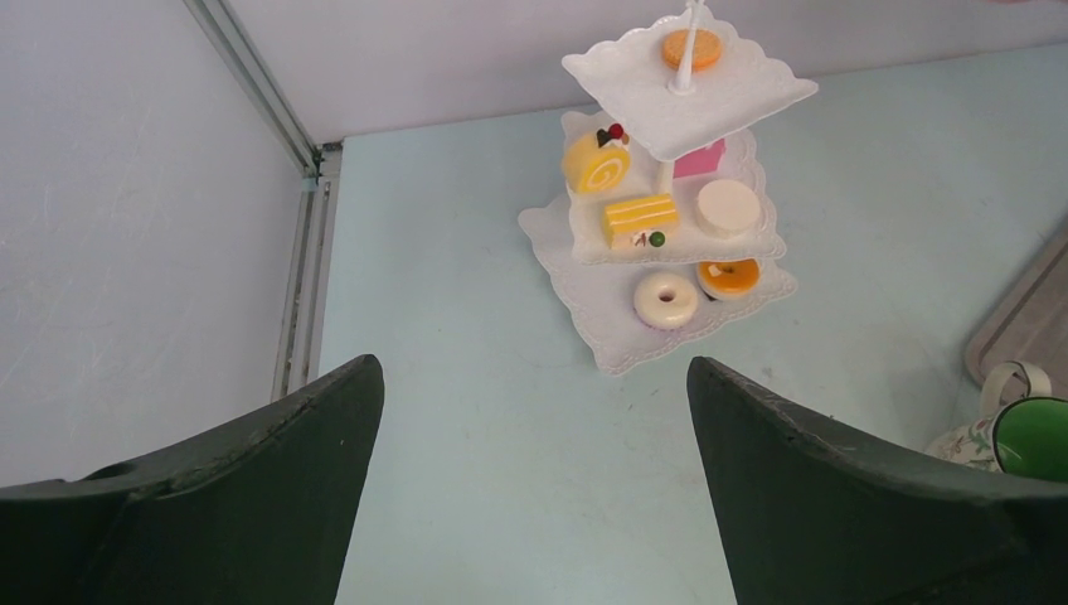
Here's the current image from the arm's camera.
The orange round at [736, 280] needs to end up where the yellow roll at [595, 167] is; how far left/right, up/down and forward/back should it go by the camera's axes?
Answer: Left by 6.5 in, then up by 4.0 in, then back by 3.6 in
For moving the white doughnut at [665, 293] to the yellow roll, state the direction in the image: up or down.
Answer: Up
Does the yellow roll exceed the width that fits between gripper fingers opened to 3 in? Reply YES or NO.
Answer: NO
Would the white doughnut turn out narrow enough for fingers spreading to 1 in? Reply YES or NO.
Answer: NO
